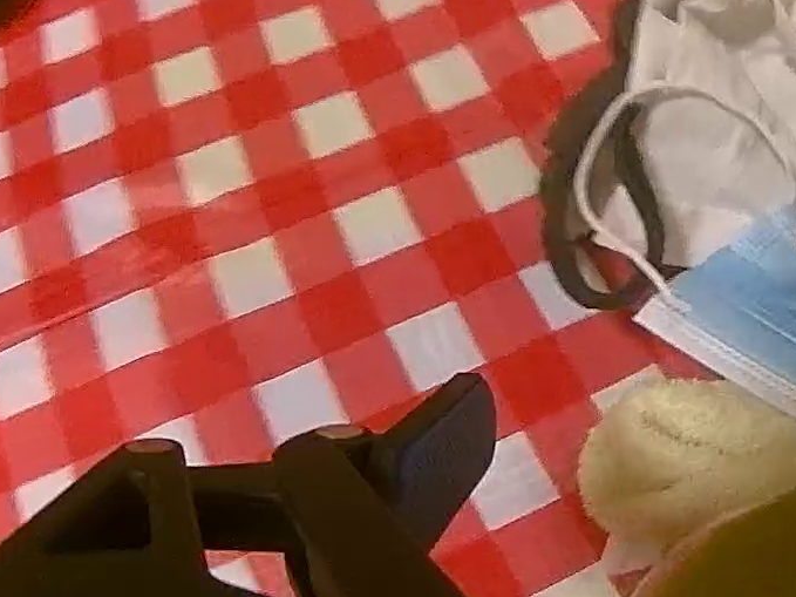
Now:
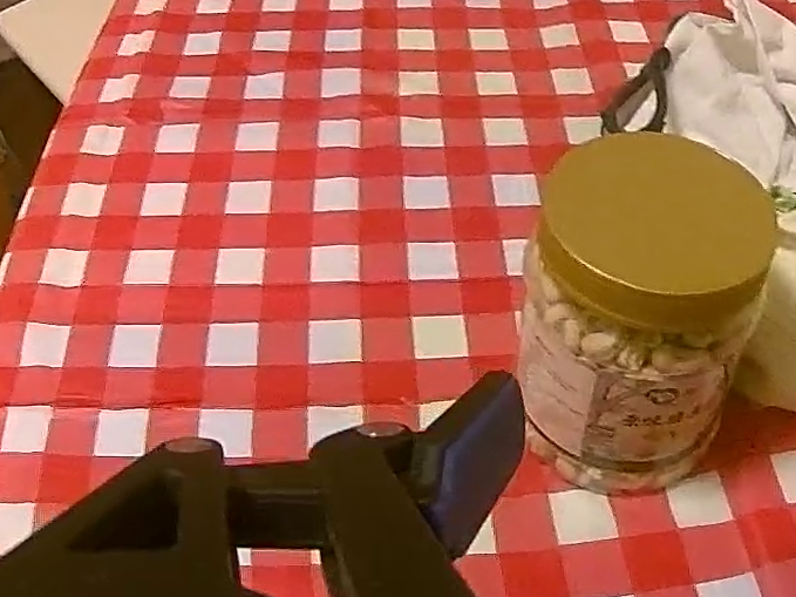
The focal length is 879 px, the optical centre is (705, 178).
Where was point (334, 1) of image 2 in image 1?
[53, 44]
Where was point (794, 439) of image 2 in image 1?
out of view
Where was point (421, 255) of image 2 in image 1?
hidden
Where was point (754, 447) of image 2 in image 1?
out of view
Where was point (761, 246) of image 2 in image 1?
out of view
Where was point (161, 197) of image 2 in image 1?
out of view
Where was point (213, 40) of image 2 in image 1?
out of view
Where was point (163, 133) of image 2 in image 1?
out of view
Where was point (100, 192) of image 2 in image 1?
out of view
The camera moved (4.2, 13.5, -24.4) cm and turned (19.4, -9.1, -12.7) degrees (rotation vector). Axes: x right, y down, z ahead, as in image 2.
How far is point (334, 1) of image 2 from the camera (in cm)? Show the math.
Same point in image 1: (53, 44)
Lens distortion: too large to triangulate
Depth ~ 63.1 cm
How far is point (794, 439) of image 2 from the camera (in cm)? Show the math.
Same point in image 1: out of view, so can't triangulate
Depth ~ 41.9 cm
